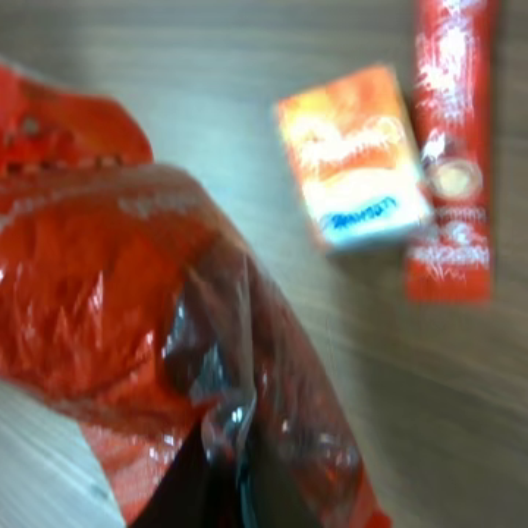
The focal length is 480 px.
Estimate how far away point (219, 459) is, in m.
0.073
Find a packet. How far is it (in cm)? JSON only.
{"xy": [343, 125], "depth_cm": 20.4}
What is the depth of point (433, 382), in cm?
20.8
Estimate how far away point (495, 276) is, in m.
0.200
